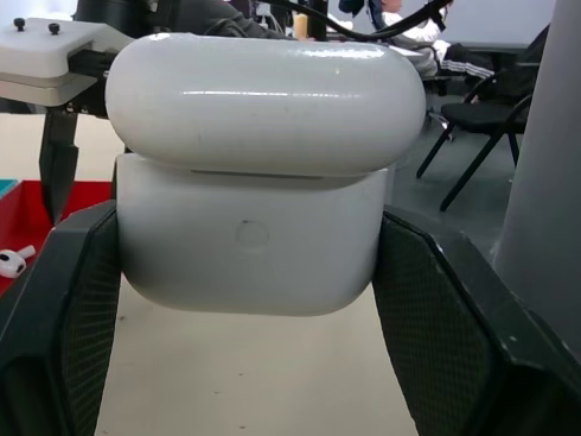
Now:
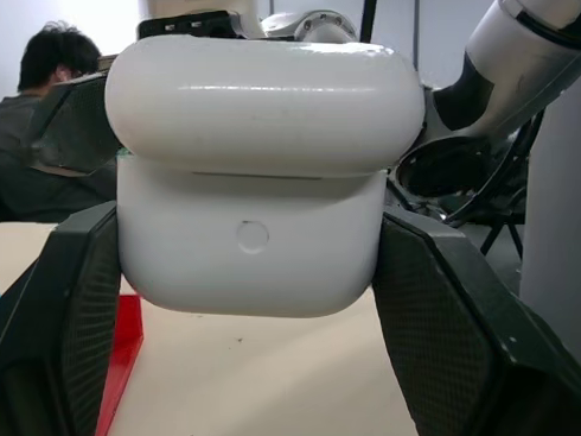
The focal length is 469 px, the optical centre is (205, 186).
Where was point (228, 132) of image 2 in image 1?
moved
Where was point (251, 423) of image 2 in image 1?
hidden
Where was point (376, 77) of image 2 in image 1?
on the gripper
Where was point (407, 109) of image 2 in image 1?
on the gripper
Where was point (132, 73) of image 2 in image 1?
on the gripper
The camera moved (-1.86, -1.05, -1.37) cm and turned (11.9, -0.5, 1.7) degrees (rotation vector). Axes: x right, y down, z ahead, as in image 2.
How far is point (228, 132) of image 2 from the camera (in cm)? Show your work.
Match in image 1: it moved, so can't triangulate
Estimated depth ≈ 7.3 cm
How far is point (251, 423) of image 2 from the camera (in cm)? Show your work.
Match in image 1: hidden, so can't triangulate
Estimated depth ≈ 28.4 cm
